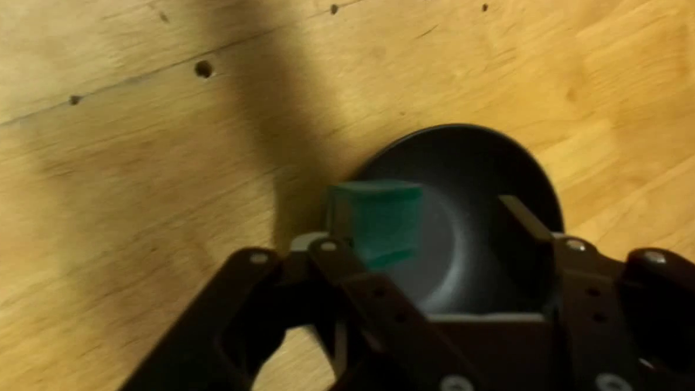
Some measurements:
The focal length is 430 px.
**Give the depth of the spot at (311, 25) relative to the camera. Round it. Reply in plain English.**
Around 0.31 m.

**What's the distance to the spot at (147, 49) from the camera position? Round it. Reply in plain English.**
It's 0.28 m away.

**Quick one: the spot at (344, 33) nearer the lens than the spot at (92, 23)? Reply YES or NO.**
NO

